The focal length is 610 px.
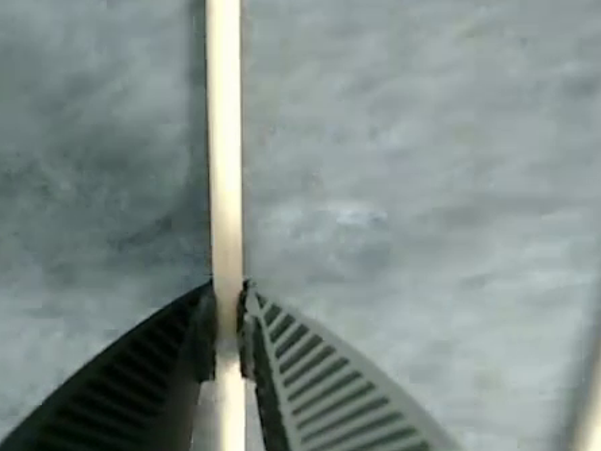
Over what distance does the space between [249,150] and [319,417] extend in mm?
47

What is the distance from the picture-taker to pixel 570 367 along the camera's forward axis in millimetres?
124

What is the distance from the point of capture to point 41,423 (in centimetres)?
8.7

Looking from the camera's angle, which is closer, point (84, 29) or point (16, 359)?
point (84, 29)

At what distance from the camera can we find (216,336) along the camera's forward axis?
4.72 inches

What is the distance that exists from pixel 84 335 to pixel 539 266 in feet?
0.295

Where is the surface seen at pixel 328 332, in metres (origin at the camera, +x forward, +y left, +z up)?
(0.106, -0.005, -0.018)

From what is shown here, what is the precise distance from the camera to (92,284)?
11.9cm

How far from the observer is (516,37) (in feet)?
0.329

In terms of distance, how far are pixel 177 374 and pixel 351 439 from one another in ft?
0.102

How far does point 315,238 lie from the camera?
0.376 feet

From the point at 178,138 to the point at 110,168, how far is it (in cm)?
1.4

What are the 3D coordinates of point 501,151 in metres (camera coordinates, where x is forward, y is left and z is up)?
(0.108, -0.035, 0.013)

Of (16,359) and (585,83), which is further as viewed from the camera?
(16,359)

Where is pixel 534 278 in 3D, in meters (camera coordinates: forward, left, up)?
(0.117, -0.043, -0.010)

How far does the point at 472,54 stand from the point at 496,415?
0.241 ft

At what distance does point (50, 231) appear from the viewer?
0.378ft

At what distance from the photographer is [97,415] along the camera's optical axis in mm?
90

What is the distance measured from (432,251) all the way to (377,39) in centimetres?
4.0

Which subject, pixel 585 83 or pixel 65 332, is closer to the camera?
pixel 585 83

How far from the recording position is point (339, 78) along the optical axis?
10.3 cm
